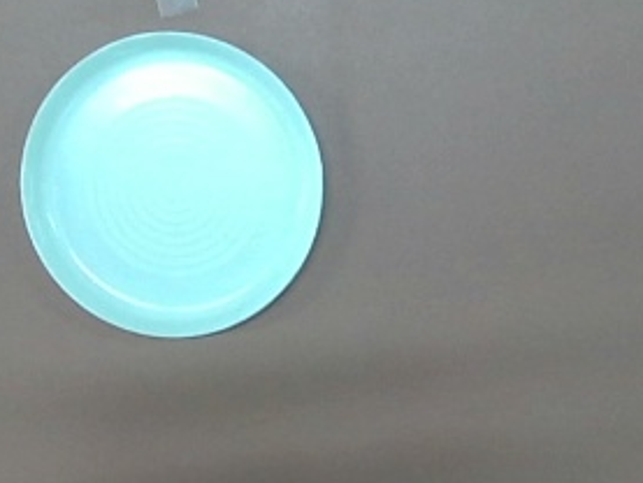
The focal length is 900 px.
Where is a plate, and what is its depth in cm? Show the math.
Position in the image: (170, 172)
Edges: (171, 33), (171, 335)
Size in pixels = 335 − 33 = 302 px
Physical size ≈ 18.4 cm
Depth = focal length × physical size / size in pixels = 900 × 18.4 / 302 = 54.8 cm
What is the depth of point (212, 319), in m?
0.564
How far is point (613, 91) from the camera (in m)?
0.540
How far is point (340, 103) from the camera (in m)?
0.549
